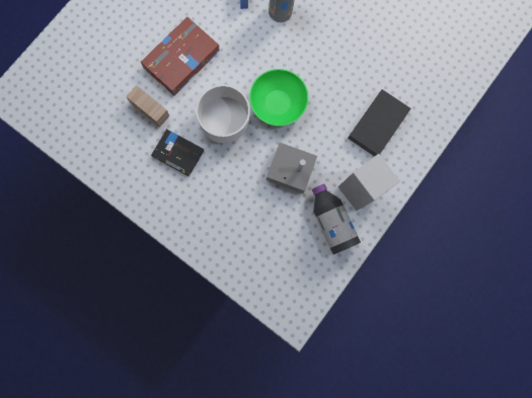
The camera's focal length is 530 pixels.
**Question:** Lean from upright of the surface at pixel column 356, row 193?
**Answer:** about 0°

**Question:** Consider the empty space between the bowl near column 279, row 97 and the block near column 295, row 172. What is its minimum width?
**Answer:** about 34 millimeters

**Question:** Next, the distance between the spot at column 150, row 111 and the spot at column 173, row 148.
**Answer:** about 88 millimeters

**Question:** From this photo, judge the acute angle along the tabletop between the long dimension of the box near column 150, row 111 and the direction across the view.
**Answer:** about 39°

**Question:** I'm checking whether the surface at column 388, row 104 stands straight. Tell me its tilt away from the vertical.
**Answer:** about 90°

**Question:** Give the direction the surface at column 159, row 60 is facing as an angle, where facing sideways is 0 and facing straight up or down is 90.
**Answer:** about 90°

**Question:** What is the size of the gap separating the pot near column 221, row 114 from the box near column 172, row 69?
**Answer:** about 60 millimeters

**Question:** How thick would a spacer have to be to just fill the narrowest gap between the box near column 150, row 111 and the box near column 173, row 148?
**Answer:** about 17 millimeters

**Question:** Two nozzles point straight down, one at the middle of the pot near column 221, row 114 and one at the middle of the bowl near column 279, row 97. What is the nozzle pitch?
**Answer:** about 122 millimeters

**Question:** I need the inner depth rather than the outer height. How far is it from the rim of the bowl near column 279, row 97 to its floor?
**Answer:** about 36 millimeters

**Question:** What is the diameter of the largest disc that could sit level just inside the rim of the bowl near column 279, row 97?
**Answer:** about 118 millimeters

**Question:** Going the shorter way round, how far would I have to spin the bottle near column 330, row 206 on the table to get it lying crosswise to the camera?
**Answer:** about 66°

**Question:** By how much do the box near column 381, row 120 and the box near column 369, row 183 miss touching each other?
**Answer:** about 42 millimeters

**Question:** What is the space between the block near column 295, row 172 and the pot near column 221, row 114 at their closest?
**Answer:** about 75 millimeters

